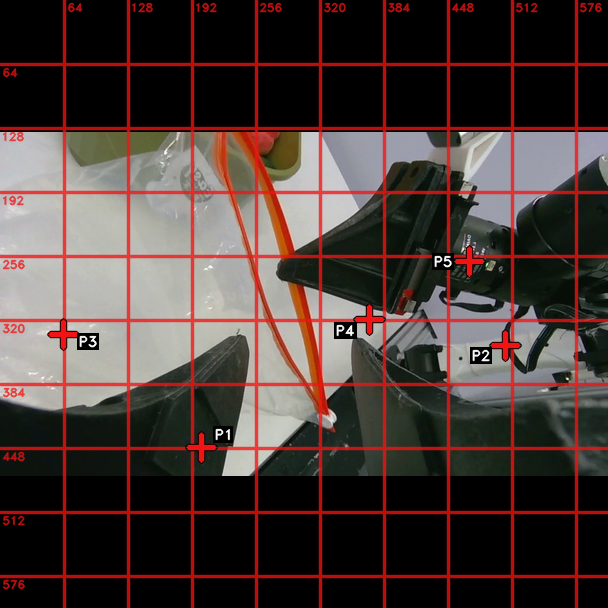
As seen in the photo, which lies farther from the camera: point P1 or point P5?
Point P5
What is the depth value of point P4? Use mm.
705 mm
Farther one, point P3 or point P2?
Point P2
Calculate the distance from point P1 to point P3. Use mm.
326 mm
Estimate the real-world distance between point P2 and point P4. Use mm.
291 mm
